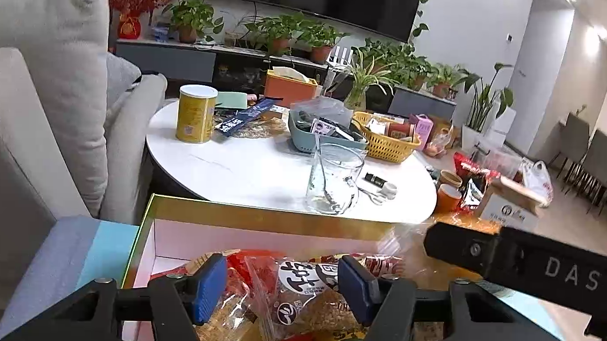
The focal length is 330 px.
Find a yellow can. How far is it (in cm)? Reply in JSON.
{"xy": [196, 114], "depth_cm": 67.9}
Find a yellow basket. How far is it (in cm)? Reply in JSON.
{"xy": [389, 142], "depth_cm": 81.7}
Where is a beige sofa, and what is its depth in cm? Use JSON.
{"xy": [18, 103], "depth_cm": 20.6}
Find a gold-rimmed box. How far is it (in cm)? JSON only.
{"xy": [263, 216], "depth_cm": 26.6}
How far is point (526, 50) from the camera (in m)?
2.76
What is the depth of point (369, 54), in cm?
218.7
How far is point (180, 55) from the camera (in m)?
1.92
